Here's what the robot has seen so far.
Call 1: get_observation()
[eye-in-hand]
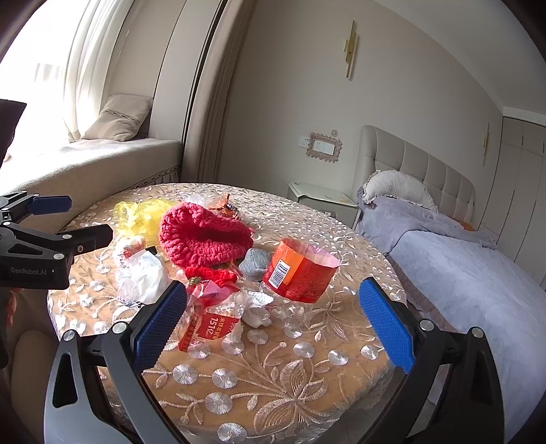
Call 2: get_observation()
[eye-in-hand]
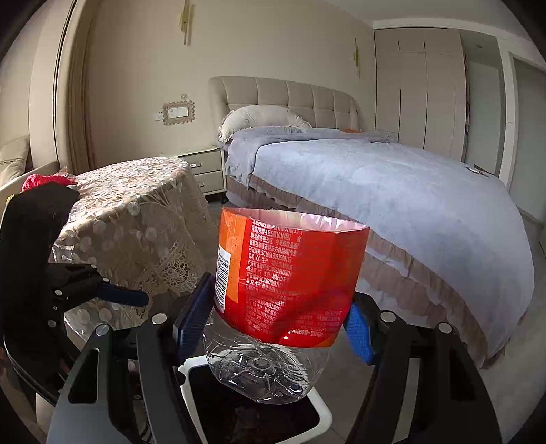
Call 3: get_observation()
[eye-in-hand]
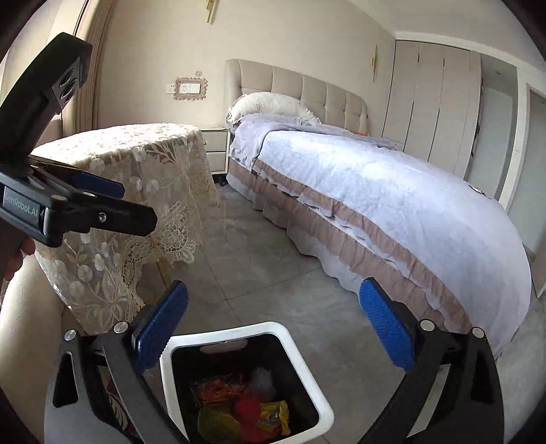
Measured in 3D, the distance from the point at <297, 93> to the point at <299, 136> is 1157 mm.
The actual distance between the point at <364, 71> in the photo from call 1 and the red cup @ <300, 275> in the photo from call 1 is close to 1859 mm.
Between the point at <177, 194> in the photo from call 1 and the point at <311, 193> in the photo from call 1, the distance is 1029 mm.
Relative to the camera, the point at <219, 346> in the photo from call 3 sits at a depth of 285 mm.
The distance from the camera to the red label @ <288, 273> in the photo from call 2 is 74 mm.
